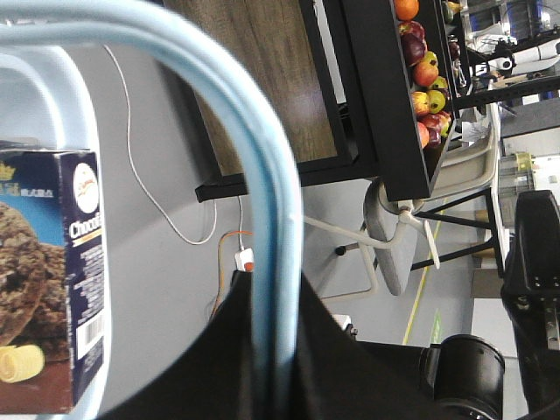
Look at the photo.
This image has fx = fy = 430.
How far into the scene is the spot at <98, 15>, counting from the camera (cm)? approximately 7.9 centimetres
What is the direct line distance between the spot at <386, 207> and the spot at <57, 19> (cm)? approximately 176.5 centimetres
So how far is the spot at <66, 206> from the spot at <94, 230> (cm)? approximately 2.2 centimetres
